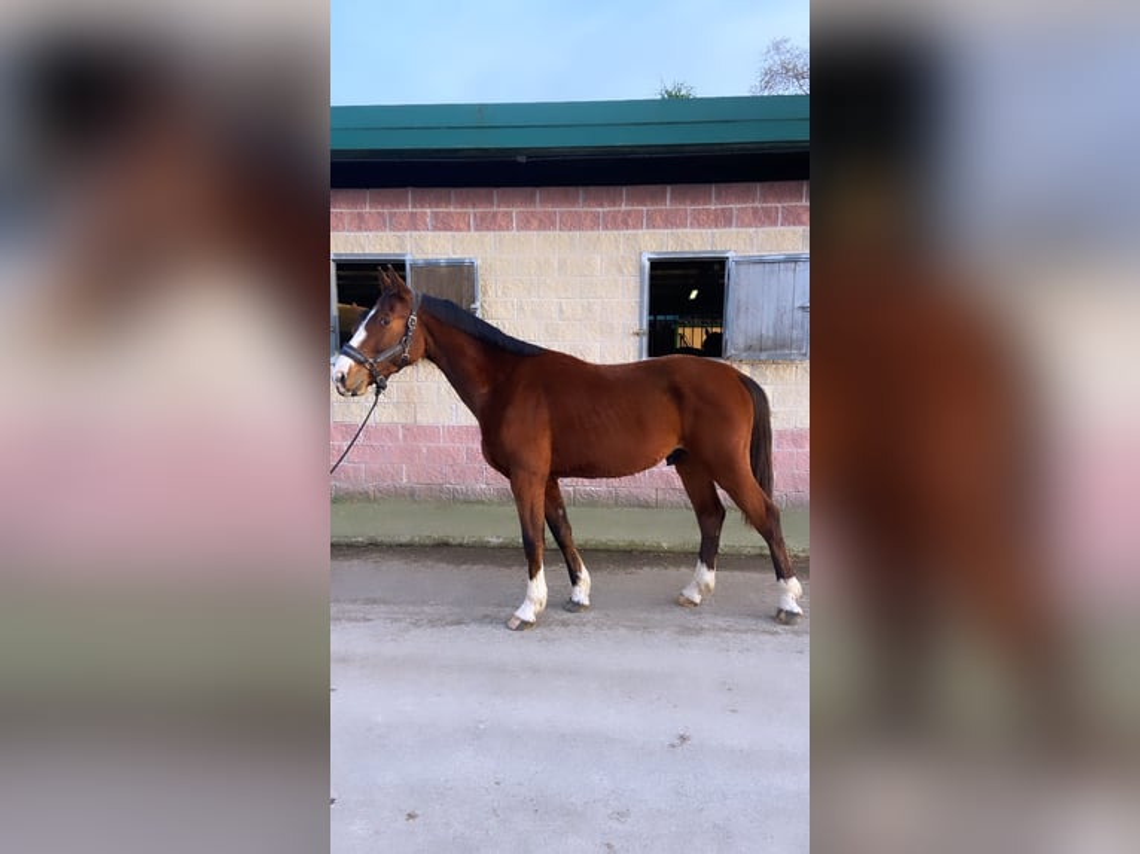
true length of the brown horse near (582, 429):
8.1 feet
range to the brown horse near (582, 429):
13.5 feet
